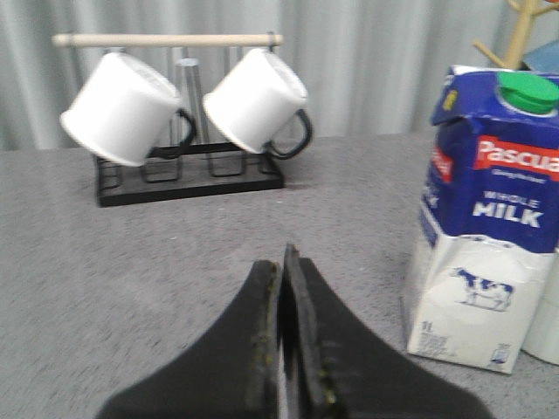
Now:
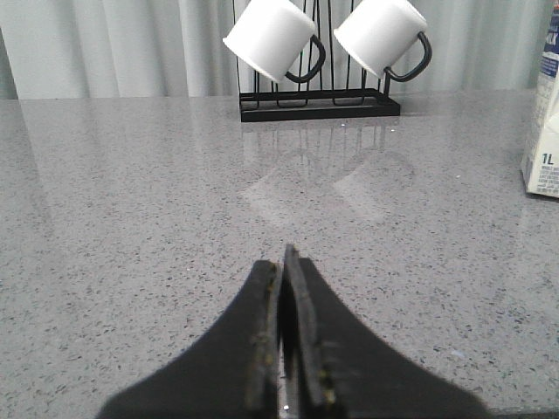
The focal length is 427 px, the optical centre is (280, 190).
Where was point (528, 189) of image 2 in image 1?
[408, 349]
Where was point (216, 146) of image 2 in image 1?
[55, 265]
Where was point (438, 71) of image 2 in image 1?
[327, 113]
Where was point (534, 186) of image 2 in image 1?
[414, 348]
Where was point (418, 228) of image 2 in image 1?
out of view
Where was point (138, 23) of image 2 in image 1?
out of view
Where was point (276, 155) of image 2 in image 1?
[132, 283]
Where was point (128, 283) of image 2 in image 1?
out of view
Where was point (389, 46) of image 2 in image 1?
[267, 125]
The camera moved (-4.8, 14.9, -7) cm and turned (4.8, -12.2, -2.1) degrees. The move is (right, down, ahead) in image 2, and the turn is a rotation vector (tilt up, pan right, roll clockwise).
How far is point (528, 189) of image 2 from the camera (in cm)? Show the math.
Match in image 1: (408, 349)
Lens distortion: small
Corrected for the turn = (408, 349) rotated by (-4.8, 12.2, 2.1) degrees = (515, 416)
Parallax in y = 416 - 189 = 227 px
Pixels from centre = 416 - 190 = 226 px
Depth = (focal length × move down - pixels from centre × move ahead) / parallax = (427 × 14.9 - 226 × (-7)) / 227 = (6362.3 - (-1582)) / 227 = 7944.3 / 227 = 35.0 cm
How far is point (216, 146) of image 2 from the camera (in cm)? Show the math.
Match in image 1: (55, 265)
Lens distortion: small
Corrected for the turn = (55, 265) rotated by (-4.8, 12.2, 2.1) degrees = (155, 289)
Parallax in y = 289 - 146 = 143 px
Pixels from centre = 289 - 190 = 99 px
Depth = (focal length × move down - pixels from centre × move ahead) / parallax = (427 × 14.9 - 99 × (-7)) / 143 = (6362.3 - (-693)) / 143 = 7055.3 / 143 = 49.3 cm
